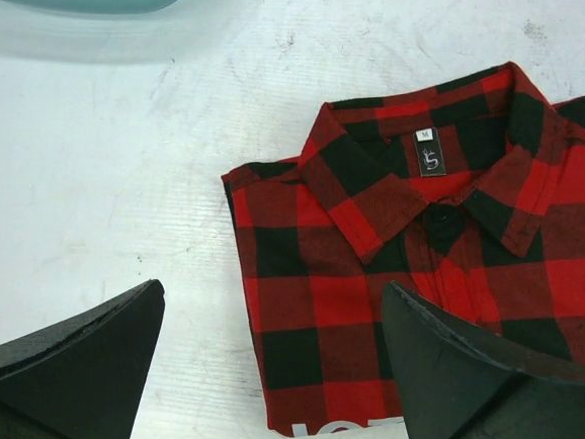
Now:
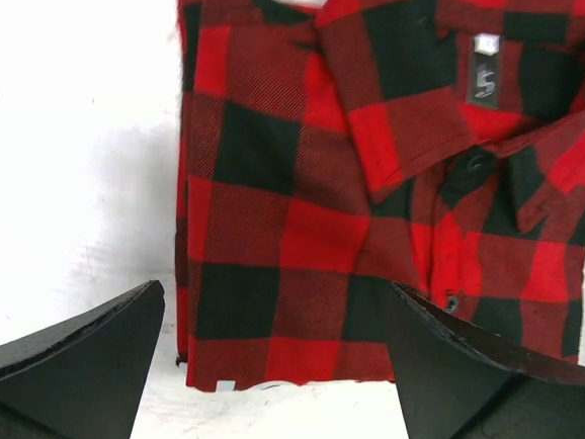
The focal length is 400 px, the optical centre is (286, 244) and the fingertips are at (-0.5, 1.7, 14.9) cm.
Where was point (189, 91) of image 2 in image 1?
[235, 229]
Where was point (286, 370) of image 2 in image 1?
[344, 410]
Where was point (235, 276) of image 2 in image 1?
[285, 339]
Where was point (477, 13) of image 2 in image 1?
[409, 119]
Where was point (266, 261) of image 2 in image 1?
[305, 324]
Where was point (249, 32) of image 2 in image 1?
[255, 186]
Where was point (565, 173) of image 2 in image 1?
[533, 199]
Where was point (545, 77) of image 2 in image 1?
[481, 139]
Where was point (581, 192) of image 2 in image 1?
[571, 209]
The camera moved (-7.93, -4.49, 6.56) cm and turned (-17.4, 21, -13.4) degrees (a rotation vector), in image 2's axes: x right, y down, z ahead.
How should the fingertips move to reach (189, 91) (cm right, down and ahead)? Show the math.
Match in image 1: (235, 229)
Lens distortion: small
Without the rotation = (235, 229) rotated by (17.4, -21, 13.4) degrees = (84, 57)
Shift in x = 84 - 189 = -105 px
Pixels from centre = 84 - 286 = -202 px
Depth = (focal length * move right - pixels from centre * move ahead) / shift = (400 * (-7.93) - (-202) * 6.56) / (-105) = (-3172 - (-1325.12)) / (-105) = -1846.88 / (-105) = 17.6 cm
Right of the camera = (x - centre x) * depth / focal length = (189 - 286) * 17.6 / 400 = -4.3 cm
Down from the camera = (y - centre y) * depth / focal length = (91 - 244) * 17.6 / 400 = -6.7 cm
Offset = (right, down, depth) - fingertips = (-4.3, -6.7, 17.6) - (-0.5, 1.7, 14.9) = (-3.8, -8.4, 2.7) cm
Would closing now pinch that exact spot? no
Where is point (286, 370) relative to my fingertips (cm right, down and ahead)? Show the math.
Match in image 1: (344, 410)
Lens distortion: small
Without the rotation = (344, 410) rotated by (17.4, -21, 13.4) degrees = (172, 274)
Shift in x = 172 - 286 = -114 px
Pixels from centre = 172 - 286 = -114 px
Depth = (focal length * move right - pixels from centre * move ahead) / shift = (400 * (-7.93) - (-114) * 6.56) / (-114) = (-3172 - (-747.84)) / (-114) = -2424.16 / (-114) = 21.3 cm
Right of the camera = (x - centre x) * depth / focal length = (286 - 286) * 21.3 / 400 = 0.0 cm
Down from the camera = (y - centre y) * depth / focal length = (370 - 244) * 21.3 / 400 = 6.7 cm
Offset = (right, down, depth) - fingertips = (0.0, 6.7, 21.3) - (-0.5, 1.7, 14.9) = (0.5, 5.0, 6.4) cm
Would closing now pinch that exact spot? no
